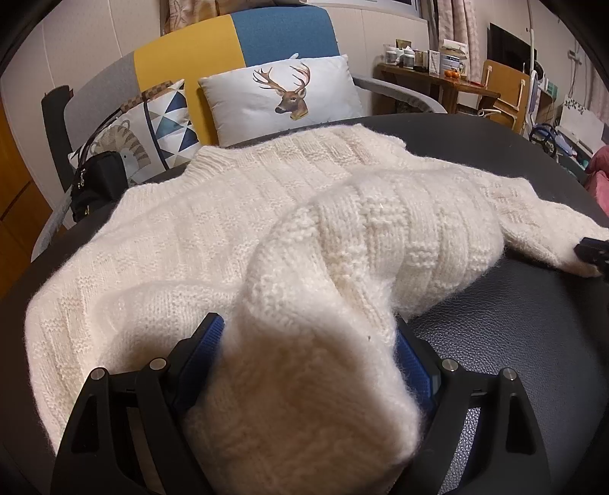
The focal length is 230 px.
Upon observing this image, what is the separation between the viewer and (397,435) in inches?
1.91

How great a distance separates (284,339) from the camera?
7.8 cm

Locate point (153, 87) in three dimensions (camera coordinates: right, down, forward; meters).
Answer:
(-0.477, -0.547, 0.501)

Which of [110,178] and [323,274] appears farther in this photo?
[110,178]

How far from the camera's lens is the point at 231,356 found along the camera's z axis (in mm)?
87

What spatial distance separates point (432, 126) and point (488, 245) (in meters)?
0.336

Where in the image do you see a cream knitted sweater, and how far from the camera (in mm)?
(213, 236), 151 mm

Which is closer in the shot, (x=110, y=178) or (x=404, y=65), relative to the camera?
(x=110, y=178)

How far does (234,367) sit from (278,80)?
758 mm

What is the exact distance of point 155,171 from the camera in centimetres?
59.3

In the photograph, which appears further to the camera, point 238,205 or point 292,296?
point 238,205

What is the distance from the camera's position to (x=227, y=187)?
18.2cm

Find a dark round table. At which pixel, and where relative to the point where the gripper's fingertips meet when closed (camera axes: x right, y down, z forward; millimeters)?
(495, 328), offset (133, 15, -18)

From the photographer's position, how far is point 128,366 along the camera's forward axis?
9.0 cm

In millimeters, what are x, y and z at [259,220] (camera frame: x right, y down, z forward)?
(-28, -23, 155)

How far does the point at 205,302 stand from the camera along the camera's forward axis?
115 millimetres

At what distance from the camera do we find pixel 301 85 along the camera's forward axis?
59.1 centimetres

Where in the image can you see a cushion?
(282, 91)

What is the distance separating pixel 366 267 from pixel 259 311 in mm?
47

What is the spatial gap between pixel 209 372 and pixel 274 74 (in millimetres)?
775
